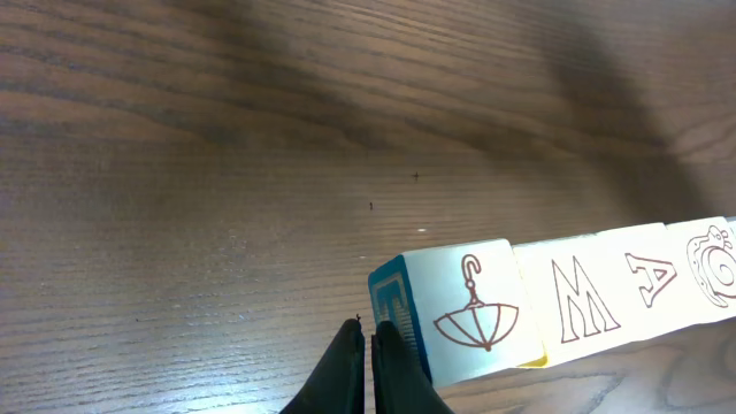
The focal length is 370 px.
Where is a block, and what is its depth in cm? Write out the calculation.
Pixel: (449, 293)
Edge pixels: (435, 249), (471, 377)
Size in the image = sqrt((471 - 435)^2 + (377 - 249)^2) = 133 px
Real size ≈ 3.0 cm
Distance from the camera = focal length * real size / size in the image = 370 * 3.0 / 133 = 8.3 cm
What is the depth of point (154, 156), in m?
0.19
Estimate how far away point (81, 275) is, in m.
0.17
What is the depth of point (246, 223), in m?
0.20
